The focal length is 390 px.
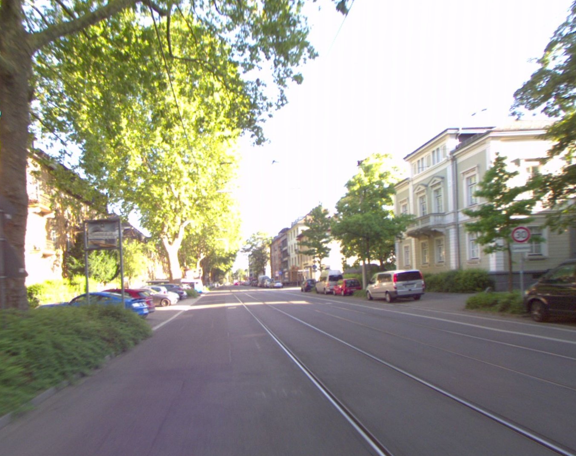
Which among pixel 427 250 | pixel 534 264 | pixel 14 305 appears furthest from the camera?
pixel 427 250

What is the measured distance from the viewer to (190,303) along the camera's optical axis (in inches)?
1223

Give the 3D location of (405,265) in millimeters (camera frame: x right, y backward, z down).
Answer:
(10609, -37930, 3625)

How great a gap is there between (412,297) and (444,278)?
5660 mm

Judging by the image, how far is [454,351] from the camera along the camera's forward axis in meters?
8.62

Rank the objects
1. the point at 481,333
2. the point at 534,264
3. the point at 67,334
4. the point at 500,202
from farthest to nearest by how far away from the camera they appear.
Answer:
the point at 534,264
the point at 500,202
the point at 481,333
the point at 67,334

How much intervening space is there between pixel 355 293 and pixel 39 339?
2790 centimetres

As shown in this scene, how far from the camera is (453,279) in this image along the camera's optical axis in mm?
27160

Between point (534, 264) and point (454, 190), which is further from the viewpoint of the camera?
point (454, 190)

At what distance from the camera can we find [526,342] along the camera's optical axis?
973 centimetres

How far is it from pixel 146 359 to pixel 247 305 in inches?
693

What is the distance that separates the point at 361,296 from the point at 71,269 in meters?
28.1

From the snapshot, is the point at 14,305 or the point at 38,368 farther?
the point at 14,305

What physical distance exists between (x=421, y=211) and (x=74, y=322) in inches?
1233

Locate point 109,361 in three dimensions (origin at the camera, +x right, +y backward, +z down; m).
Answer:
(-3.86, -7.60, 2.86)

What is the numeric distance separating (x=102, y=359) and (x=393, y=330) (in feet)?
27.6

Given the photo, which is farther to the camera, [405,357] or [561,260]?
[561,260]

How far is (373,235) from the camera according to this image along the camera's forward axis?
30949 mm

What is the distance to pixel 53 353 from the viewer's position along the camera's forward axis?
19.1 ft

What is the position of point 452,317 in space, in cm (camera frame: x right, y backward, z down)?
(632, -1598, 358)

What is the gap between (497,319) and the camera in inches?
597

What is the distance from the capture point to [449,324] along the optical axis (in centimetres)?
1355

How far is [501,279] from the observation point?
25856 mm
